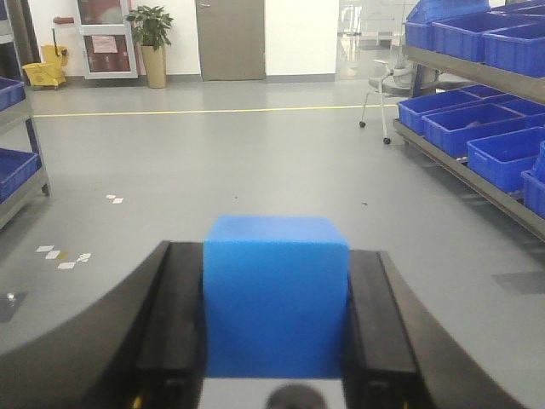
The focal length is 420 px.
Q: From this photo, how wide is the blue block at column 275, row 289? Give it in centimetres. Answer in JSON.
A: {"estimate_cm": 3.2}
